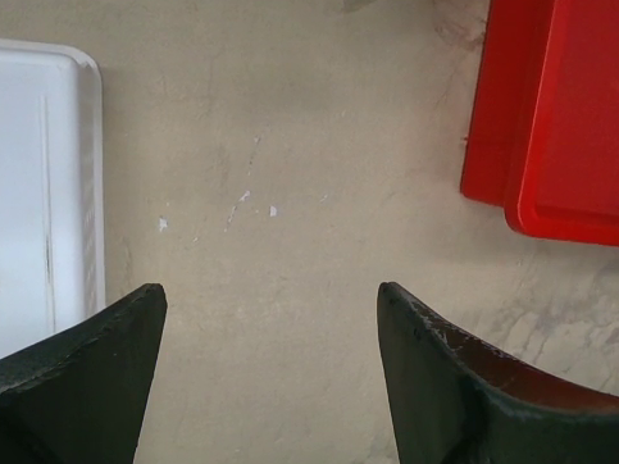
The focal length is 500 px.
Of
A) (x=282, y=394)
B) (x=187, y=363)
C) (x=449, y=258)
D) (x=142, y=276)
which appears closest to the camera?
(x=142, y=276)

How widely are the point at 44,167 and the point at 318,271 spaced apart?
0.198 m

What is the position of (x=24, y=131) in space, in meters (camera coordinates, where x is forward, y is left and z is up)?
(0.192, 0.113, 0.040)

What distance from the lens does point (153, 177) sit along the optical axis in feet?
0.971

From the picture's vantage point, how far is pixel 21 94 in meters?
0.189

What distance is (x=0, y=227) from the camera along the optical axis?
19.5cm

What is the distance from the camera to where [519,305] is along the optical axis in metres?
0.432

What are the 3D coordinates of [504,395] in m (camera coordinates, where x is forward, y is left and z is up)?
(0.070, -0.027, -0.023)

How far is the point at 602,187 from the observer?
1.454ft

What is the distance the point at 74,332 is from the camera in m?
0.100

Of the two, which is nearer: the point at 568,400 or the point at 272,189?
the point at 568,400

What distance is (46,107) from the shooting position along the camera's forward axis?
0.194 metres

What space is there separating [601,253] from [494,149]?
198 millimetres

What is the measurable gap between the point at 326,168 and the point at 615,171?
0.283 meters

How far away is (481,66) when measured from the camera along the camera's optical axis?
372mm

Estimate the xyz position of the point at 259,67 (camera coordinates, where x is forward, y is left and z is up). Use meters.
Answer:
(0.308, 0.031, 0.104)

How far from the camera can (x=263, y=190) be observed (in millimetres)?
324

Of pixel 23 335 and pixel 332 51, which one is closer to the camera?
pixel 23 335

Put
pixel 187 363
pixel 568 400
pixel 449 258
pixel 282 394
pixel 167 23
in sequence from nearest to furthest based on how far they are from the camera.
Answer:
pixel 568 400, pixel 167 23, pixel 187 363, pixel 282 394, pixel 449 258

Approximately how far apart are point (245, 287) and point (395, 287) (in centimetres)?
20.5

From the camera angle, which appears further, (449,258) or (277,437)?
(449,258)

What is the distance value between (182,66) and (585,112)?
33.3 cm

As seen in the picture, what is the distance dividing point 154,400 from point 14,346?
133mm
